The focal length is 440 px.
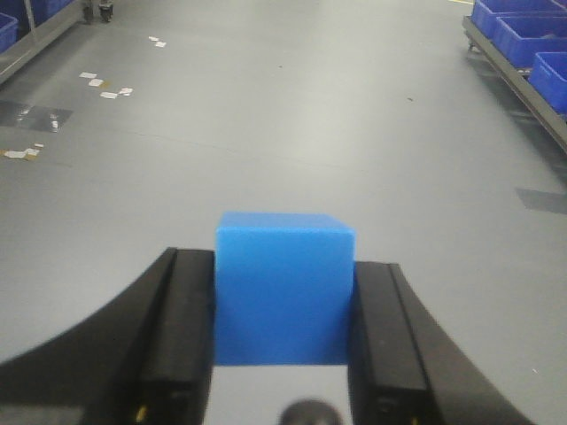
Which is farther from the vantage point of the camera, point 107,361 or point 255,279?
point 255,279

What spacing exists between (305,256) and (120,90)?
2105 mm

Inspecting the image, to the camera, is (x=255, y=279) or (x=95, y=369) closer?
(x=95, y=369)

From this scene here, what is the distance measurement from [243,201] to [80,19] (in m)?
1.734

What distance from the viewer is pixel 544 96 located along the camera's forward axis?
204.0 cm

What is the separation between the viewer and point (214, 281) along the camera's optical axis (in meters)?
0.114

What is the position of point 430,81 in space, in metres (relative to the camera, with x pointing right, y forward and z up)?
(0.917, 2.587, 0.655)

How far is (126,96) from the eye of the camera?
1.998 m

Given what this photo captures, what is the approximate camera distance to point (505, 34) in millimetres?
2400

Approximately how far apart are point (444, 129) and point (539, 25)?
3.202 ft

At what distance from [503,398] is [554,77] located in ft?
7.560

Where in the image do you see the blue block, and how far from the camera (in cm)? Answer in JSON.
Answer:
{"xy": [283, 289], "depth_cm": 11.7}

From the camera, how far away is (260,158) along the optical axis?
1.779 metres

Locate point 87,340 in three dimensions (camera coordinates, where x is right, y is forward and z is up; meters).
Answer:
(-0.036, 0.085, -0.028)

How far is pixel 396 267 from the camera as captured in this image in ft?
0.458

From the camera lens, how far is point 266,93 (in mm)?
2207

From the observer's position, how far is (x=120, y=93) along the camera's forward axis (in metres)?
2.013

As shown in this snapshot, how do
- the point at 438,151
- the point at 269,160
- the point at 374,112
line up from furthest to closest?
the point at 374,112 > the point at 438,151 > the point at 269,160
